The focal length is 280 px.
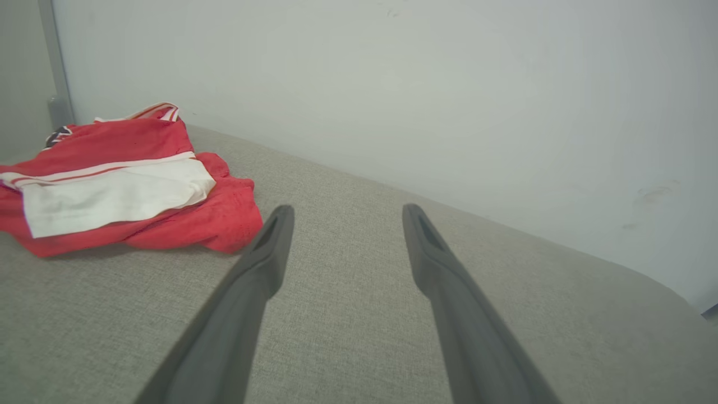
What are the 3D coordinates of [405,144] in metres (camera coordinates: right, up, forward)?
(0.111, 0.113, 0.625)

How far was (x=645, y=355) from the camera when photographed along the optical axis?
12.01 inches

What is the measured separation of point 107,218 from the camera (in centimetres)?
21.5

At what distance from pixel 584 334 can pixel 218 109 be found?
766 mm

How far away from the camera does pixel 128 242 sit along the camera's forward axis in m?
0.22

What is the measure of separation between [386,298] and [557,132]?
0.56m

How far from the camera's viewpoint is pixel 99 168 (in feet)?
0.82

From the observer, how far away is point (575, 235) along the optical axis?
2.301 ft

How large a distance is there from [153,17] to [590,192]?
1.05m

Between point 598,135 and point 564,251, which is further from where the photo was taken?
point 598,135

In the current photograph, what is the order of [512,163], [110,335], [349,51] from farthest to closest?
1. [512,163]
2. [349,51]
3. [110,335]

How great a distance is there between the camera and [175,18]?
0.54 m

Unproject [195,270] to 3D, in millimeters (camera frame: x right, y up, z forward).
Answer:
(-140, -66, 235)

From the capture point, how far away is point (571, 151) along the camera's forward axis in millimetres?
591

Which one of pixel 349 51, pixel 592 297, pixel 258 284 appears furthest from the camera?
pixel 349 51

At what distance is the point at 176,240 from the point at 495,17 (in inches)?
23.70

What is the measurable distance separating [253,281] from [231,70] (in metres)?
0.64

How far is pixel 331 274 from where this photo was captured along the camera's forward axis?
0.27 m

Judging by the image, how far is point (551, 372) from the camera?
249 mm

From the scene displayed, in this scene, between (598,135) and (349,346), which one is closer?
(349,346)

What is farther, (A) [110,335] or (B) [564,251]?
(B) [564,251]

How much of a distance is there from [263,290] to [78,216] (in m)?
0.23

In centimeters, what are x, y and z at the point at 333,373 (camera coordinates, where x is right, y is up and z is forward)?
(-1.7, -13.4, 20.2)
